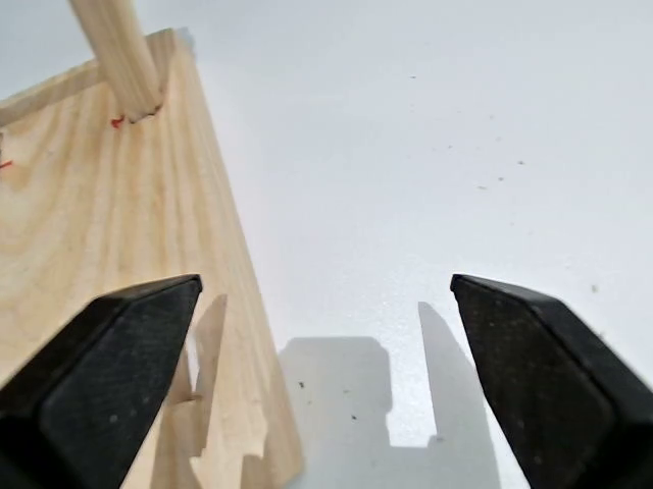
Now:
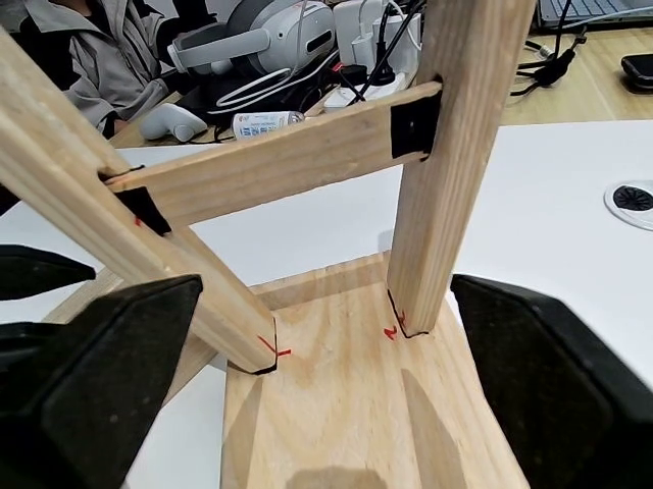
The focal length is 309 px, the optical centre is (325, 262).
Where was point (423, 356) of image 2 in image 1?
[143, 137]
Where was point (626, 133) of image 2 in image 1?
out of view
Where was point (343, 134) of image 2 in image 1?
out of view
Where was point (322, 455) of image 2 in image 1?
[23, 245]
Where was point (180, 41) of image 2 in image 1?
out of view
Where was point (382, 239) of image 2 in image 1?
hidden
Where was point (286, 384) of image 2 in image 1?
[1, 192]
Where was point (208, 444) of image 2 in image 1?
out of view
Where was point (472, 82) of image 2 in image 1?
out of view
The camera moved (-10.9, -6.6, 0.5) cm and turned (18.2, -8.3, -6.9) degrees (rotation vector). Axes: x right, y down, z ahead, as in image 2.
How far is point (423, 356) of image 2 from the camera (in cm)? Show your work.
Match in image 1: (143, 137)
Lens distortion: small
Without the rotation = (143, 137) rotated by (-18.2, 8.3, 6.9) degrees = (218, 230)
Parallax in x = 218 − 423 = -205 px
Pixels from centre = 218 − 325 = -107 px
Depth = (focal length × move right − pixels from centre × move ahead) / parallax = (309 × (-10.9) − (-107) × 0.5) / (-205) = (-3368.1 − (-53.5)) / (-205) = -3314.6 / (-205) = 16.2 cm
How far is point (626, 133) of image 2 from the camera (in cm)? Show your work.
Match in image 1: out of view, so can't triangulate
Depth by eye ≈ 28.0 cm
